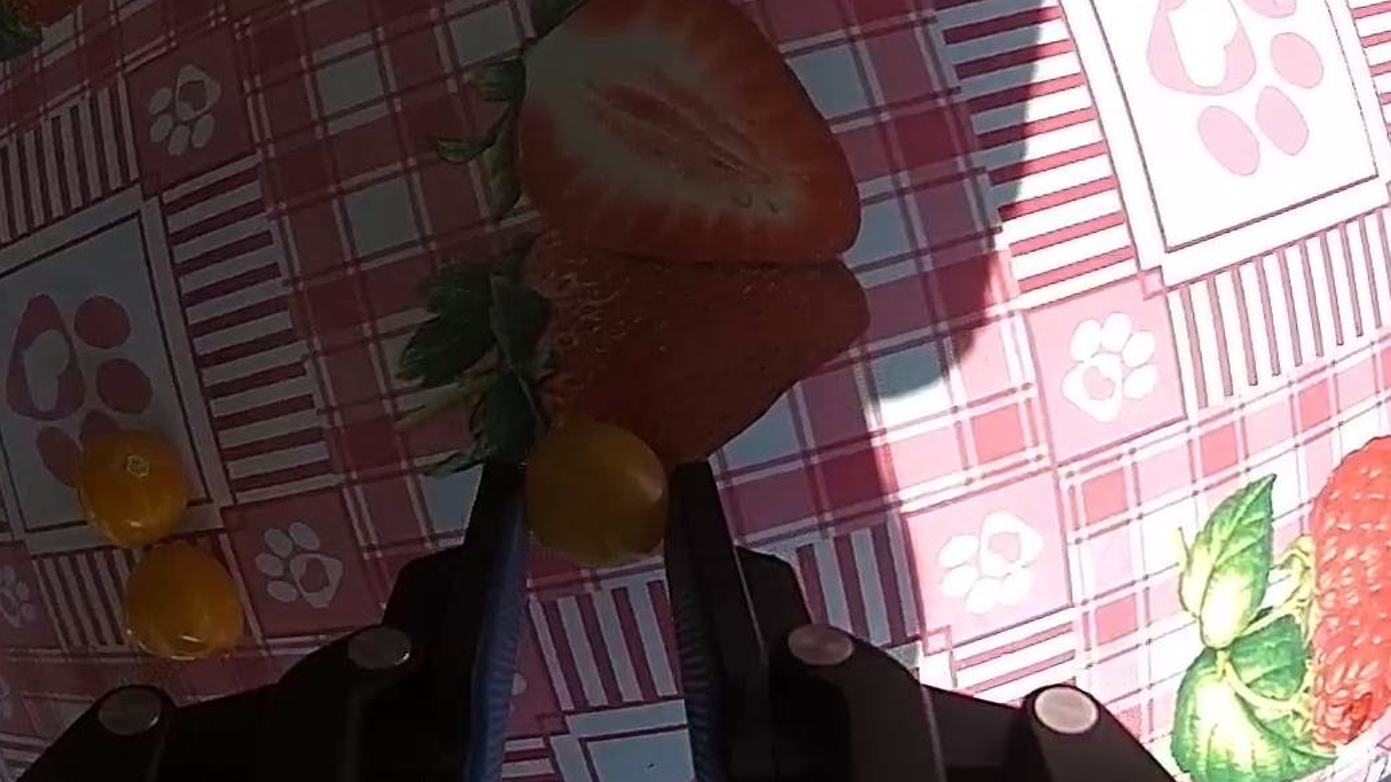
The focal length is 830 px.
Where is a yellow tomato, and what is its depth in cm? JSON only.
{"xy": [597, 485], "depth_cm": 11.4}
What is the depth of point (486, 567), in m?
0.09
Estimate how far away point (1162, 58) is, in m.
0.13
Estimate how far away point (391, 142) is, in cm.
16.5
